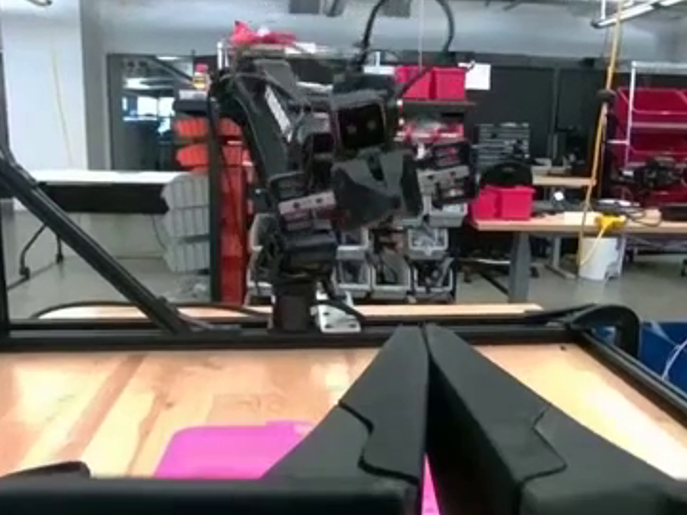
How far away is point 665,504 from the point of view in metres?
0.034

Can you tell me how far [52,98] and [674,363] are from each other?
4.806 metres

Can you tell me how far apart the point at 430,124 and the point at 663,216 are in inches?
45.56

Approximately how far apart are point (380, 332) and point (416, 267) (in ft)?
5.637

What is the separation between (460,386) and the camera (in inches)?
3.12

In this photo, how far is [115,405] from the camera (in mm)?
609

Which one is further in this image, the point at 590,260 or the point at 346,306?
the point at 590,260

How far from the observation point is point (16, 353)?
0.739 metres

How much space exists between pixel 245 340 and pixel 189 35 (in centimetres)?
481.0

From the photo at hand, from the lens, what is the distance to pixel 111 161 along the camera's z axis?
510.5 cm

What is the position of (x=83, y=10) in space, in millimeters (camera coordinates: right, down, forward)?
(-2101, -1997, 4965)

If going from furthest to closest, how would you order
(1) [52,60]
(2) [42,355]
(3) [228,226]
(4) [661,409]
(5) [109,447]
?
(1) [52,60] > (3) [228,226] > (2) [42,355] > (4) [661,409] > (5) [109,447]

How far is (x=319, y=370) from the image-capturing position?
27.57 inches

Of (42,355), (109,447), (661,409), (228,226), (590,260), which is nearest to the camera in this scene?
(109,447)

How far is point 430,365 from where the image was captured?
0.285 feet

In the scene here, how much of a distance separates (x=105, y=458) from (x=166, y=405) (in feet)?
0.343

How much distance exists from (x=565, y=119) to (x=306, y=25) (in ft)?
7.245

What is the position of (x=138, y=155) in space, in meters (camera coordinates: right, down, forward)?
(-1.686, -0.843, 5.098)

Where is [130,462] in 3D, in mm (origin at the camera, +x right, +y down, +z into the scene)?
(-171, 165, 503)

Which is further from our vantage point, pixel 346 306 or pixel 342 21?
pixel 342 21

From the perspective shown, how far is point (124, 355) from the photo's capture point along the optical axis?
73.6cm

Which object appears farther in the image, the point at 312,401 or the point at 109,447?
the point at 312,401

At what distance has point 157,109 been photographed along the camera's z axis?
5.056 metres
